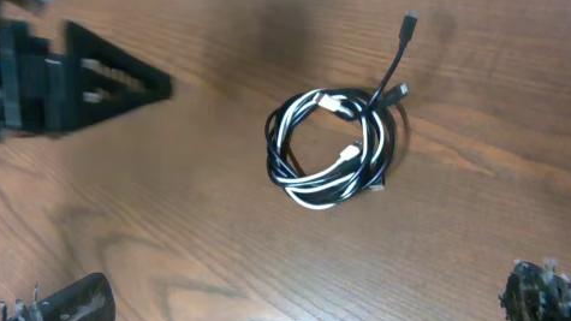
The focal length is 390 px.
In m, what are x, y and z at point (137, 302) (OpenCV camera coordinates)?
(-0.159, 0.153, 0.423)

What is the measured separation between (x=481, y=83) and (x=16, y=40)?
339 millimetres

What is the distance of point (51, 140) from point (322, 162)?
42.8cm

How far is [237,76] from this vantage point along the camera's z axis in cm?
45.7

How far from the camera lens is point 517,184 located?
297 millimetres

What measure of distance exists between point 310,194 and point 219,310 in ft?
0.48

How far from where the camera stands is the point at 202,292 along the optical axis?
15.36 inches

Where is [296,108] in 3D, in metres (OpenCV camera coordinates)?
(0.011, -0.051, 0.386)

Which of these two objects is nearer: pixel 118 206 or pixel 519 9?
pixel 519 9

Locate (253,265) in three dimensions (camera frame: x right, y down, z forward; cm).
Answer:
(-3.1, 10.0, 37.4)

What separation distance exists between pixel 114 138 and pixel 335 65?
0.999ft

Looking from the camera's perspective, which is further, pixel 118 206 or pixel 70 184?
pixel 70 184

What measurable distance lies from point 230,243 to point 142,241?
117 millimetres

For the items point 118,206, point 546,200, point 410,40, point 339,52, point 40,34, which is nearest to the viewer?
point 546,200

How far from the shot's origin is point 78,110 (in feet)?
0.79

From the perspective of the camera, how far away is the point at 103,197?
1.612ft

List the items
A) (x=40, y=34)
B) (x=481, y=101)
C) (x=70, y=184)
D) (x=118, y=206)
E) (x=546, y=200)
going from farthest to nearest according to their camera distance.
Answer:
1. (x=40, y=34)
2. (x=70, y=184)
3. (x=118, y=206)
4. (x=481, y=101)
5. (x=546, y=200)

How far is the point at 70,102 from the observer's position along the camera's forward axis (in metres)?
0.23

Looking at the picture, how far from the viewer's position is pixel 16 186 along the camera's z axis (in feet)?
1.90

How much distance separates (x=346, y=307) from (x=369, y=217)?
7.9 centimetres

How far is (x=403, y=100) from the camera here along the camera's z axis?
1.178 feet

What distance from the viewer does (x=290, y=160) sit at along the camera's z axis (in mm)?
392
